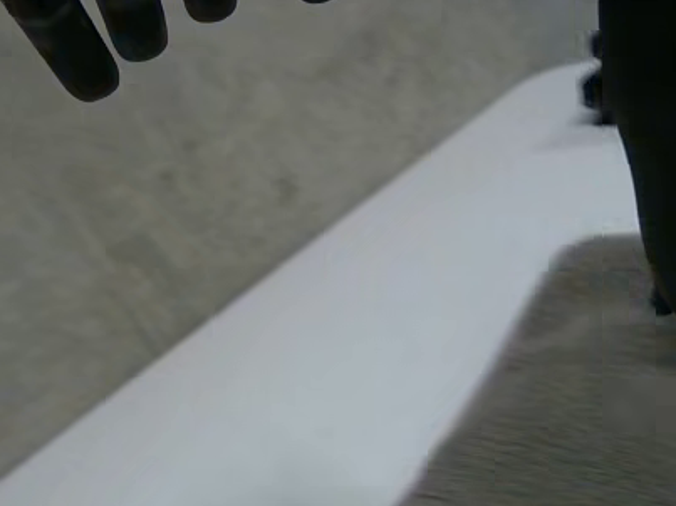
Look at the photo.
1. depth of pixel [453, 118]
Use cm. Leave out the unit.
88.4
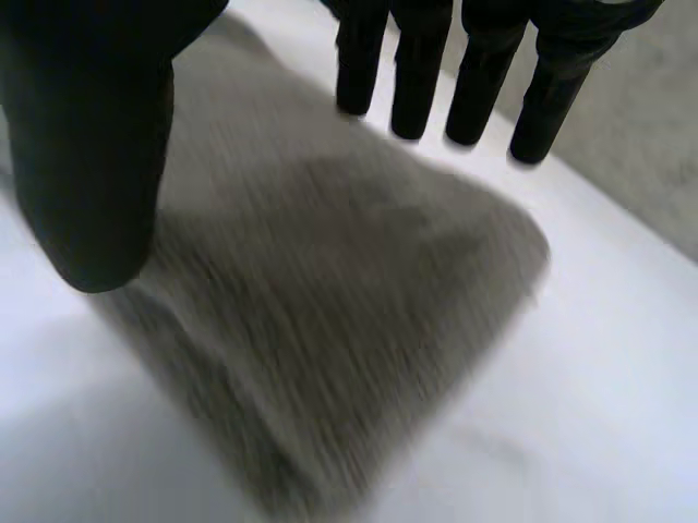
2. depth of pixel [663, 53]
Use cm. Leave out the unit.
47.4
